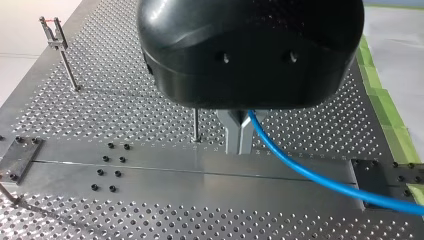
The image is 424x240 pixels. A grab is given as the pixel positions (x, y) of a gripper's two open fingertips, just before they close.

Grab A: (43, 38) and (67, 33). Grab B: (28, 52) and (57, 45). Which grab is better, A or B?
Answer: A

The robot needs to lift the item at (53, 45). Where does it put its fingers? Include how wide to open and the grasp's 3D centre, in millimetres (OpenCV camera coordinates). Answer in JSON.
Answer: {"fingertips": [[41, 38], [69, 32]], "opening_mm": 51, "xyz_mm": [-308, -177, 592]}

